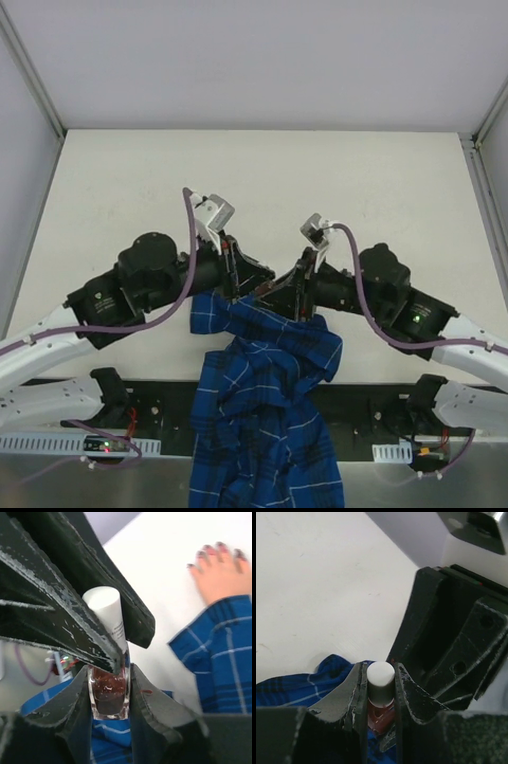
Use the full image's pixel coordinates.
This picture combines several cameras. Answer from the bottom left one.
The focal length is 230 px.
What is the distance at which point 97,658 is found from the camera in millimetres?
93

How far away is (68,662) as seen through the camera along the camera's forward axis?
0.52 m

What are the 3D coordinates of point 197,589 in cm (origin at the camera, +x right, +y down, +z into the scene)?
(13.4, -9.0, 44.4)

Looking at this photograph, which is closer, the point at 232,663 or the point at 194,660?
the point at 232,663

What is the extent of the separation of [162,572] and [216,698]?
0.986ft

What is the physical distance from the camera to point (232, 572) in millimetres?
388

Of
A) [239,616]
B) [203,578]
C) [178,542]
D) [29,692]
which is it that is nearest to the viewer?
[239,616]

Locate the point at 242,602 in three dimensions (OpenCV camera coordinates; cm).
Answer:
(16.5, -5.0, 34.0)

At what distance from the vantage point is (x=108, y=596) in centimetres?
9.3

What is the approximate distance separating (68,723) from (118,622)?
49mm

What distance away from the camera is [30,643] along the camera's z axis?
4.35 inches

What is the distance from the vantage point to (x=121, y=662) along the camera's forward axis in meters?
0.10

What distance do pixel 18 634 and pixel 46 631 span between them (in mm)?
20

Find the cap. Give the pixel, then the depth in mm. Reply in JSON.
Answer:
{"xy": [104, 609], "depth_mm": 91}

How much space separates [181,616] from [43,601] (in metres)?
0.37

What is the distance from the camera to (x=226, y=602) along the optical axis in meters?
0.35

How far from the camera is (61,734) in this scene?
5.1 cm

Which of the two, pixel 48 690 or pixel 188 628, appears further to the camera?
pixel 188 628
